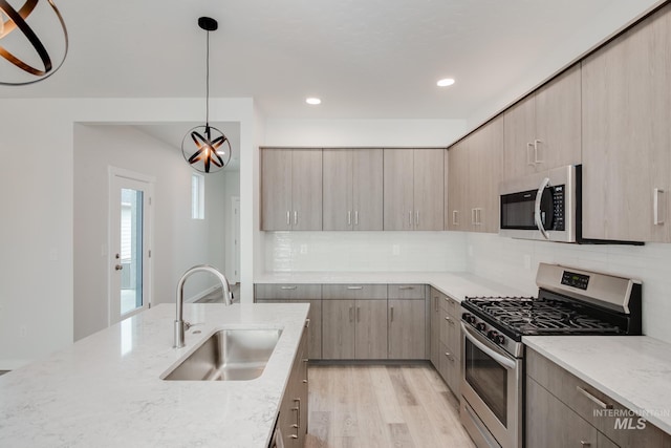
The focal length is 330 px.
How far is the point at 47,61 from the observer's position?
4.27 ft

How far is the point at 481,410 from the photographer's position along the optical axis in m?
2.12

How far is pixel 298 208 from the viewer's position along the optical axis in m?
3.76

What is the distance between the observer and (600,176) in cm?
161

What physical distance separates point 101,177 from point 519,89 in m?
4.50

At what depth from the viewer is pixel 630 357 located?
145 centimetres

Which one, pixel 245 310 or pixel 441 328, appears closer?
pixel 245 310

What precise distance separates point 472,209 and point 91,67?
346 centimetres

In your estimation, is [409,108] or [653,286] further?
[409,108]

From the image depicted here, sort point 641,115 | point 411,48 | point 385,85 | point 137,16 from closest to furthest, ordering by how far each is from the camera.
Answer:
point 641,115 < point 137,16 < point 411,48 < point 385,85

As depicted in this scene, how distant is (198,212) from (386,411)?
5450mm

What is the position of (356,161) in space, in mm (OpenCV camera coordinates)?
(243, -712, 3785)

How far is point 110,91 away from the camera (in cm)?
320

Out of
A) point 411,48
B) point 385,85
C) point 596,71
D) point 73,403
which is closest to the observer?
point 73,403

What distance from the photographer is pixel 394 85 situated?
3.06 metres

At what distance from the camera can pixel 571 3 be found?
192 centimetres

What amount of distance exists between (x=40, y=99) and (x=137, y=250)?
2.08 metres

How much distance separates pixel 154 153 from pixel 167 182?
0.52 meters

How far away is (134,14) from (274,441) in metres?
2.41

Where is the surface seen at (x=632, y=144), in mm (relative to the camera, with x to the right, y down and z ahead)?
(1259, -338, 1417)

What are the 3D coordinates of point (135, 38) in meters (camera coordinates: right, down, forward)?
(-1.36, -1.27, 2.29)

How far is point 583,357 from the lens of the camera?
1446 mm
